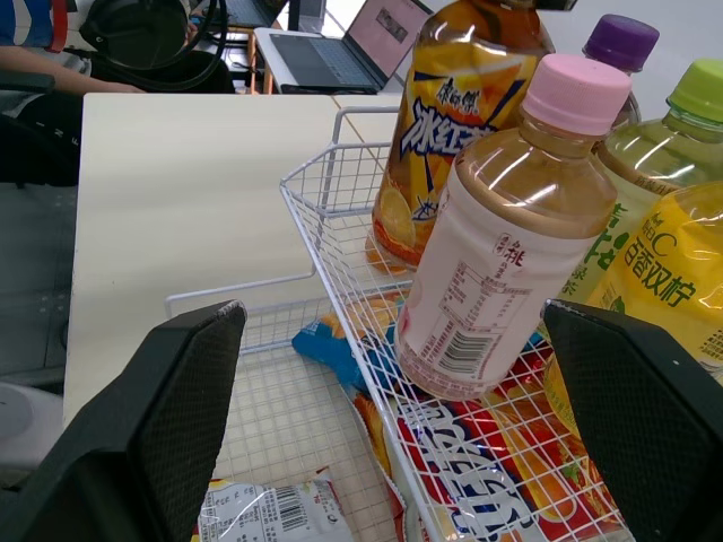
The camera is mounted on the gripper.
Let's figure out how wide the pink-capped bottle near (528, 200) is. 5.9 cm
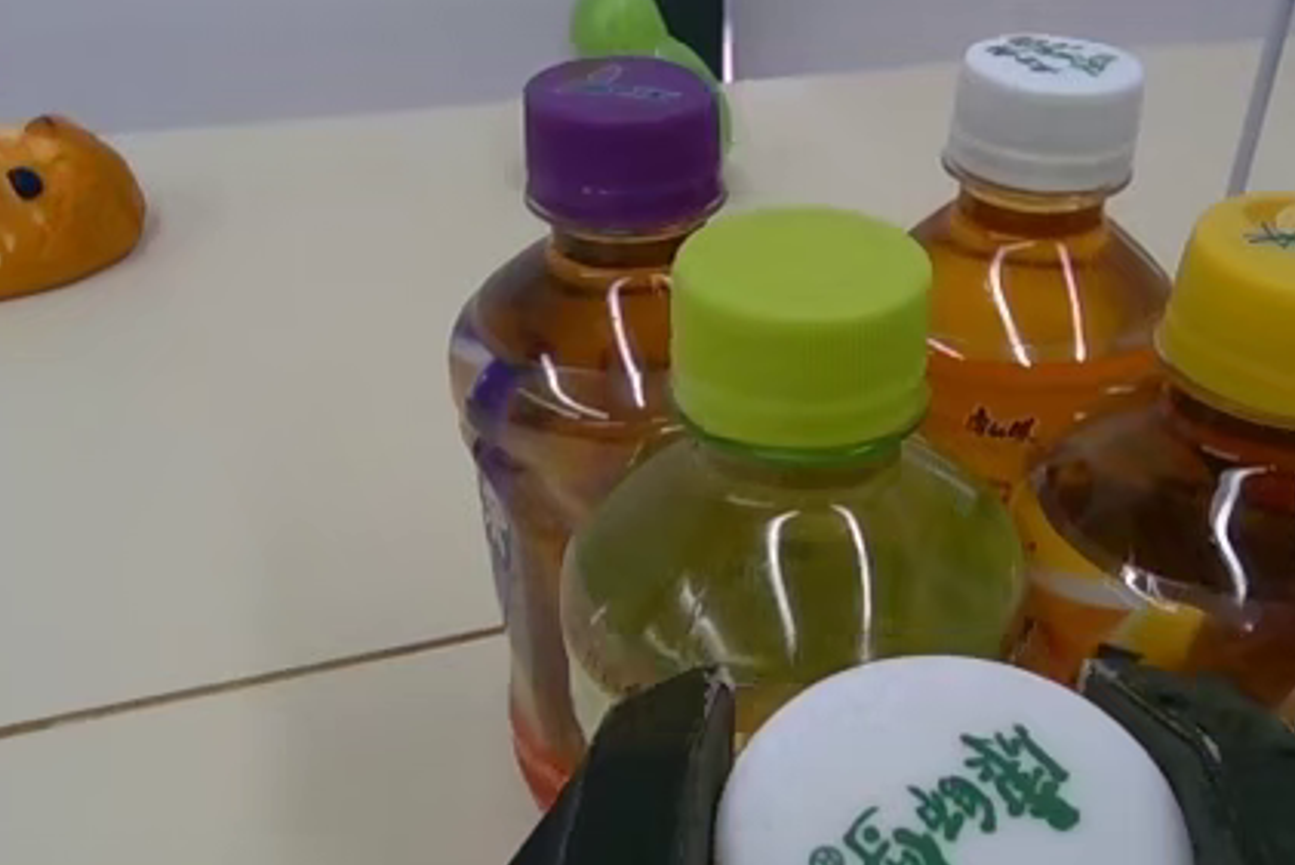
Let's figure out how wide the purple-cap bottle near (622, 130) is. 2.9 cm
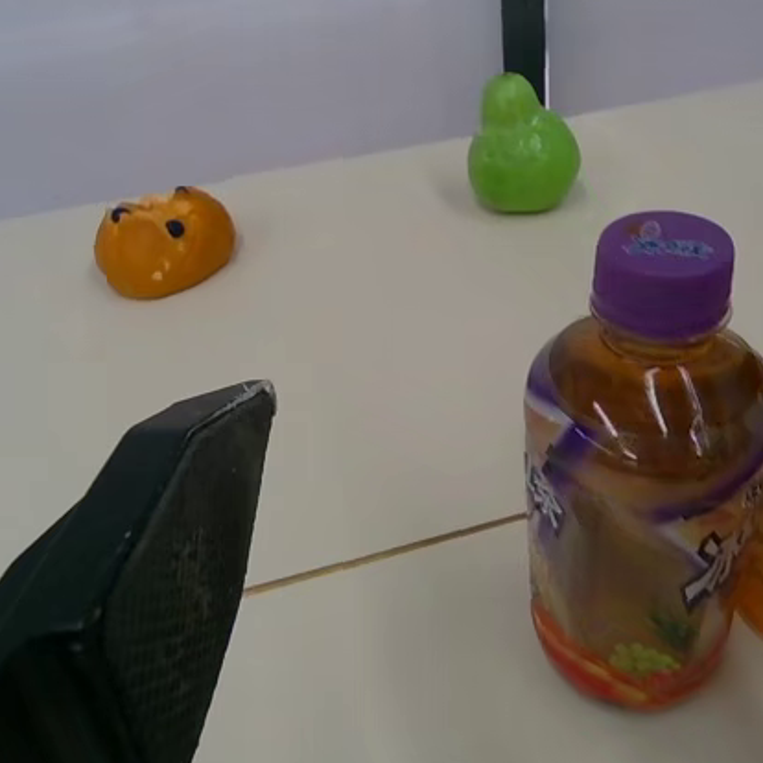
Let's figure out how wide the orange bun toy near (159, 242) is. 8.3 cm
